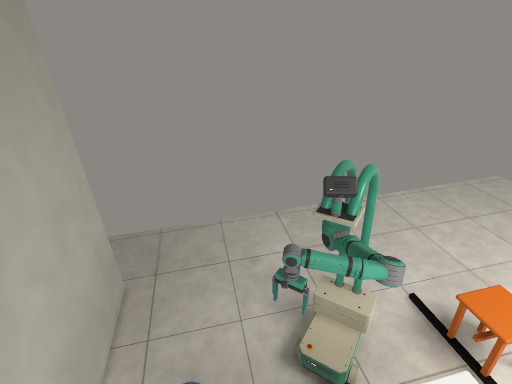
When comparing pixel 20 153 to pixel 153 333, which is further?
pixel 153 333

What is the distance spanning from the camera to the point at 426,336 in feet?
7.717

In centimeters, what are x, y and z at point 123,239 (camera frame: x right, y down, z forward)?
(-171.4, 61.4, 371.9)

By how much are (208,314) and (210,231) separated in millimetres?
1311

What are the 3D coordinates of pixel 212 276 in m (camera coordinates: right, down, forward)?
(-0.463, 0.900, 3.062)

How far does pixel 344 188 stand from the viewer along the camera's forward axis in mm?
1286

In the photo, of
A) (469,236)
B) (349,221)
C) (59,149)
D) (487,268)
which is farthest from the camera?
(469,236)

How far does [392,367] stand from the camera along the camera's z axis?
7.043 ft

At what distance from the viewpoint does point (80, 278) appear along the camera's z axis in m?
2.045

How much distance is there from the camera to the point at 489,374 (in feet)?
6.598

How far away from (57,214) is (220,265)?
174.9 cm

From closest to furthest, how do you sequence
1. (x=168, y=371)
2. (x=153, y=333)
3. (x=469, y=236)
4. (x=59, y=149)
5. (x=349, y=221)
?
(x=349, y=221), (x=59, y=149), (x=168, y=371), (x=153, y=333), (x=469, y=236)

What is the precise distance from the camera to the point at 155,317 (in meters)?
2.634

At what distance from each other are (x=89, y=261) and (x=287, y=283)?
181.5 centimetres

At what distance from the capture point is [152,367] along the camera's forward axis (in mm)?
2227

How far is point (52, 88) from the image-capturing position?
2032mm

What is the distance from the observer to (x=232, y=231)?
3.768 m

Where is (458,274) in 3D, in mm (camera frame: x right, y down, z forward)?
(2064, 841, 2931)

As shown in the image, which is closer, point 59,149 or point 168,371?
point 59,149

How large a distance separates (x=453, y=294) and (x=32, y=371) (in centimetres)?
323.6

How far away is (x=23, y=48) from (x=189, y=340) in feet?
7.800

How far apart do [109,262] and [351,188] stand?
233.4cm
